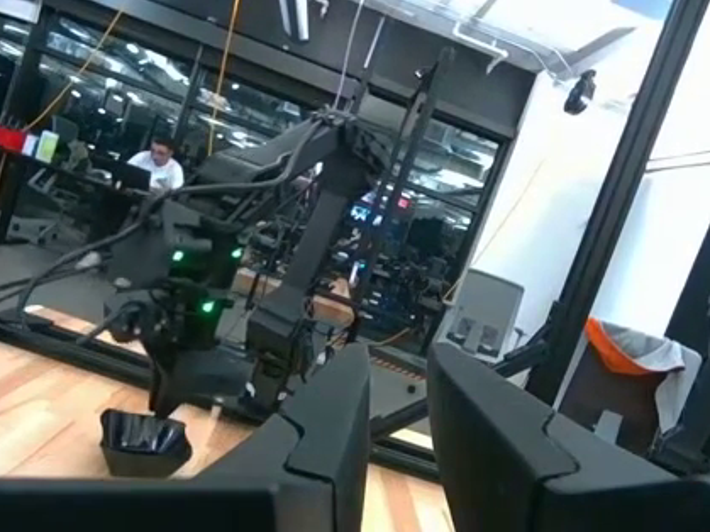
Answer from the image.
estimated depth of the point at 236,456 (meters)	0.06
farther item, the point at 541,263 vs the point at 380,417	point at 541,263
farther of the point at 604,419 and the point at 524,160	point at 524,160
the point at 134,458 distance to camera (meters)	0.50
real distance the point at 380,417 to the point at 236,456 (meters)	0.74
